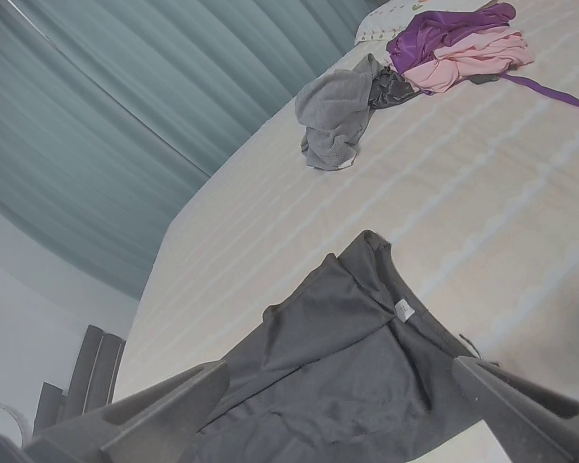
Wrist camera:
If I'm looking through this camera, how far away is the spot at pixel (419, 378)?
About 0.159 m.
How far is the spot at pixel (221, 427) from me, looking through this camera?
Maybe 0.280 m.
Tell me how far into the scene the spot at pixel (432, 137) sits, measured from the camera.
0.314 m or so.
camera to the spot at pixel (205, 34) distance pls
Close to 1.197 m.
How do the spot at pixel (466, 279) and the spot at pixel (344, 38) compare, which is closer to the camera?
The spot at pixel (466, 279), it seems.
